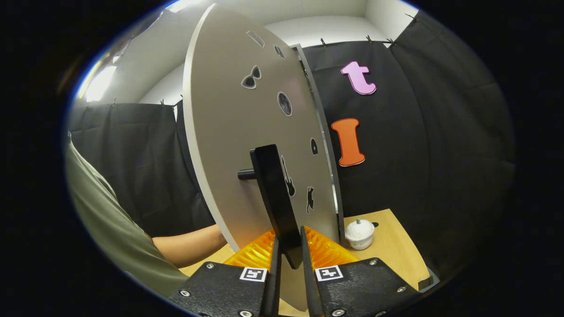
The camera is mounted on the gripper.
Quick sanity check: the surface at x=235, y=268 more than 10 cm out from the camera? No.
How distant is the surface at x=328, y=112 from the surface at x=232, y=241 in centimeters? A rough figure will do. About 63 cm.
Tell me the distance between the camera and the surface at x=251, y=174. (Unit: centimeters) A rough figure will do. About 9 cm.
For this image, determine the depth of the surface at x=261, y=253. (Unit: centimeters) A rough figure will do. About 7 cm.
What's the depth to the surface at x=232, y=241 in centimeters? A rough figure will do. About 8 cm.
